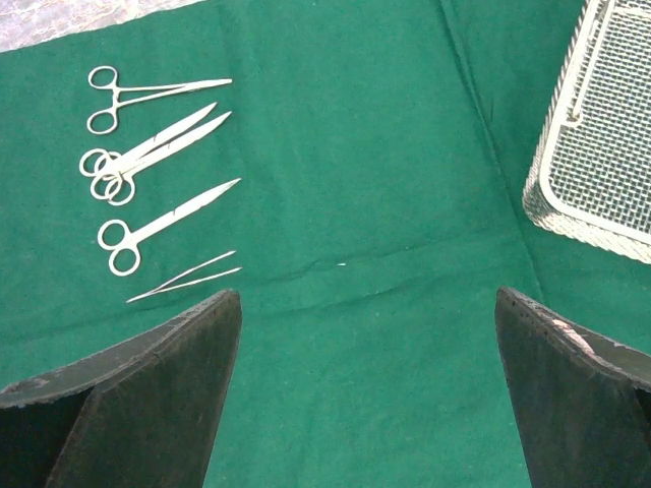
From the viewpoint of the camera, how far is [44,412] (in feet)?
0.209

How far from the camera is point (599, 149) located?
0.350 m

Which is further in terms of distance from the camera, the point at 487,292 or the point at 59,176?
the point at 59,176

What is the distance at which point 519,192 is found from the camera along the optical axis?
354mm

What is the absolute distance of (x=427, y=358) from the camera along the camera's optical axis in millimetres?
343

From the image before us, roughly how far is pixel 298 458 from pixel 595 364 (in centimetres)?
31.4

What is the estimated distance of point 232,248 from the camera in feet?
1.272

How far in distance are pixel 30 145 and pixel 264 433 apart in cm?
34.3

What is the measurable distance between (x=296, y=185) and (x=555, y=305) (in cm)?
23.8

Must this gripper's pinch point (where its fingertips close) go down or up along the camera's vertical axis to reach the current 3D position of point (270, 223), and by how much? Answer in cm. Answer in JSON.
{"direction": "up", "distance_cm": 3.7}

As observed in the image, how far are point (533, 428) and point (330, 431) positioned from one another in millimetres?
263

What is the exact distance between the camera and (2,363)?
0.403 m

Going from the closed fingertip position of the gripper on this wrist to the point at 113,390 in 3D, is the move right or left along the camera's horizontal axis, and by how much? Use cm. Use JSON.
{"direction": "left", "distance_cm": 5.0}

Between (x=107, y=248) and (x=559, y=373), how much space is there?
397 mm

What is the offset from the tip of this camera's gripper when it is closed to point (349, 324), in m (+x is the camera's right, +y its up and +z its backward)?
(0.006, -0.047, -0.210)

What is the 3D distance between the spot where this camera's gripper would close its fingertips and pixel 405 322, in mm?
214

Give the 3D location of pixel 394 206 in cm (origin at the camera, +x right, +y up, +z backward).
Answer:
(5.9, 3.1, -37.0)

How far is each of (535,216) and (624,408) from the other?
296mm

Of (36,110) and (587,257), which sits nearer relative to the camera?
(587,257)

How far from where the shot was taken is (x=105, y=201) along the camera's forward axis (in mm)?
416

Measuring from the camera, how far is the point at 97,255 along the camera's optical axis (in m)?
0.407

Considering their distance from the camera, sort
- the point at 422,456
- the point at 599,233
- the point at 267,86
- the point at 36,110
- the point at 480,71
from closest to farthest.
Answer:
the point at 599,233 → the point at 422,456 → the point at 480,71 → the point at 267,86 → the point at 36,110

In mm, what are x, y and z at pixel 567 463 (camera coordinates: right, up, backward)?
(52, -48, -89)

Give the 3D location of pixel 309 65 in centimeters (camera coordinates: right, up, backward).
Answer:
(-1.4, 16.4, -40.8)

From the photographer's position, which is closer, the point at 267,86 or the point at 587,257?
the point at 587,257

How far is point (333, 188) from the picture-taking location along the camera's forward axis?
0.382 meters

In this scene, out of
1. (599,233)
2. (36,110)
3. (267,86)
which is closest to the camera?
(599,233)
